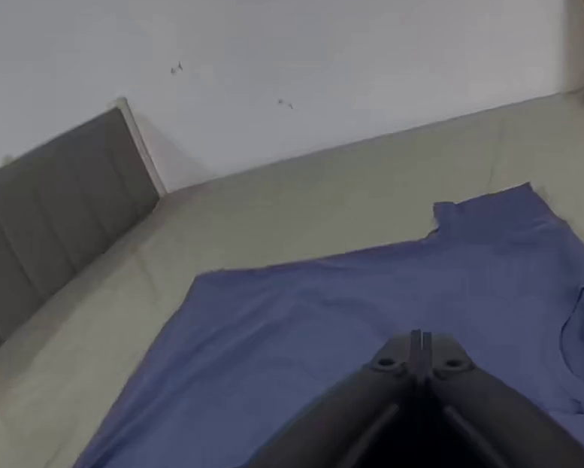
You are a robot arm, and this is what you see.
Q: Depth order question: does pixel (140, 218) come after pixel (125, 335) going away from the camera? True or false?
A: true
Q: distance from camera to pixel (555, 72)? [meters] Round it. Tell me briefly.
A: Along the camera's viewing axis, pixel (555, 72) is 0.96m out.
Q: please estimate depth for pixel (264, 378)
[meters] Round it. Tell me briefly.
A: The distance between the lens and pixel (264, 378) is 0.52m.
